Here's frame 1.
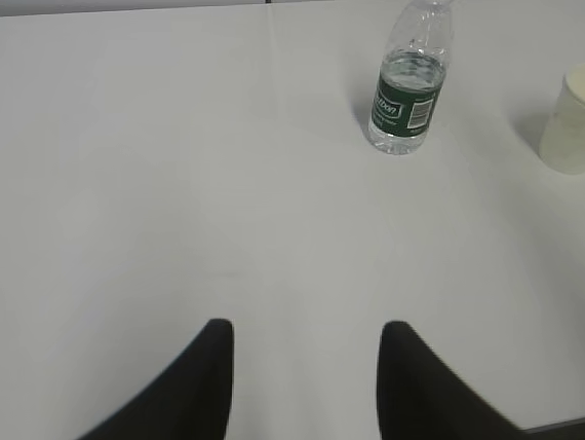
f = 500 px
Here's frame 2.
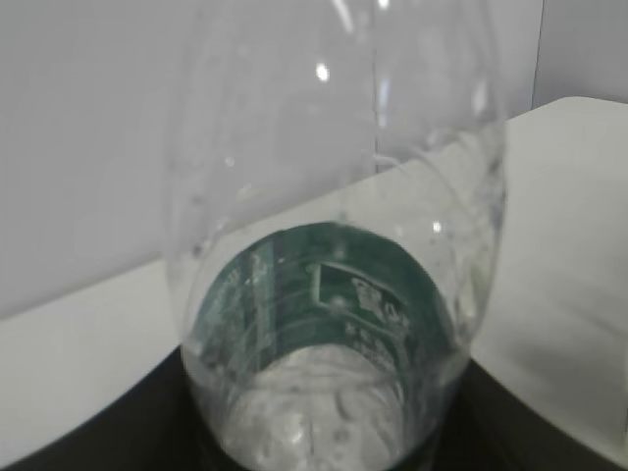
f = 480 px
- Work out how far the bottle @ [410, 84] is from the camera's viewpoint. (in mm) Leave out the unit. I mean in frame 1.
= 437
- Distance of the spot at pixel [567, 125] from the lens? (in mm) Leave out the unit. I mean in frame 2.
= 600
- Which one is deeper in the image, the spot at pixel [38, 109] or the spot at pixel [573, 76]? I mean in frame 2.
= spot at pixel [573, 76]
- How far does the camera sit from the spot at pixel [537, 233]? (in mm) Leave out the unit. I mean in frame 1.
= 451
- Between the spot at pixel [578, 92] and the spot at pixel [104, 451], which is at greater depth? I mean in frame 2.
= spot at pixel [578, 92]
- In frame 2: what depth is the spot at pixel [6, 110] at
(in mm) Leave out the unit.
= 318
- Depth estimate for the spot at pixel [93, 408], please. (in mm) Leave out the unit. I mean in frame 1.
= 350
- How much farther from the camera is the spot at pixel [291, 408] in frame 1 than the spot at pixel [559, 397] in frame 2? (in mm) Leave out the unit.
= 101
